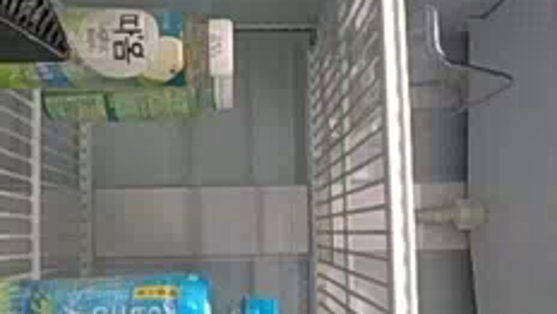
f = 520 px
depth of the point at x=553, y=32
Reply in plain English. About 49.7 centimeters.
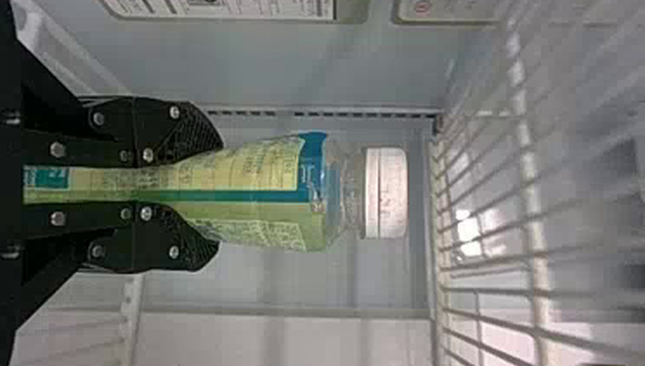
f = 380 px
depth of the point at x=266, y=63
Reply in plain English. About 29.1 centimeters.
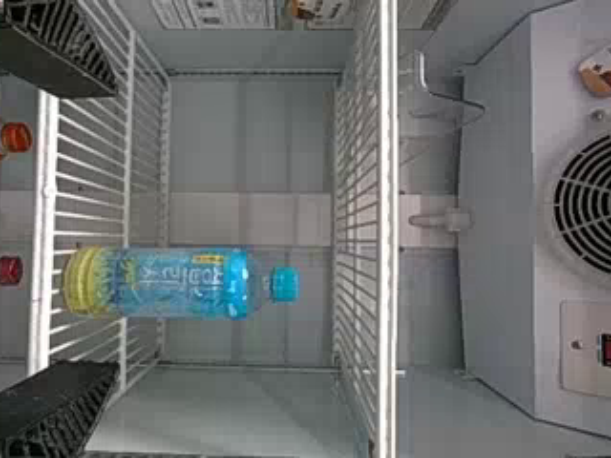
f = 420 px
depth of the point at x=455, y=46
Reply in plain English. About 57.2 centimeters.
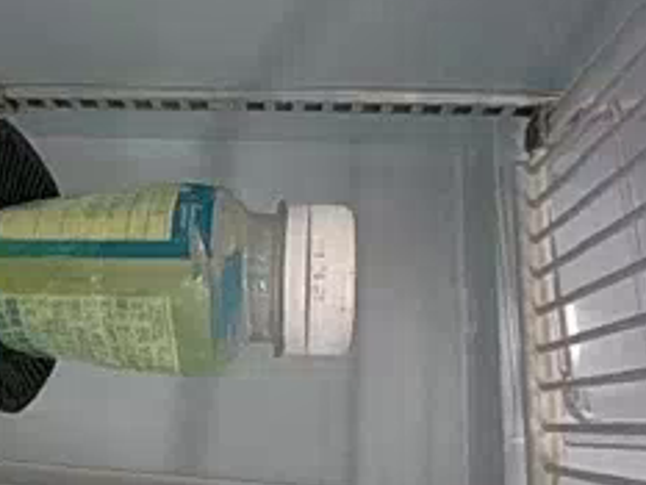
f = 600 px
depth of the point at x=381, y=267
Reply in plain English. About 31.4 centimeters.
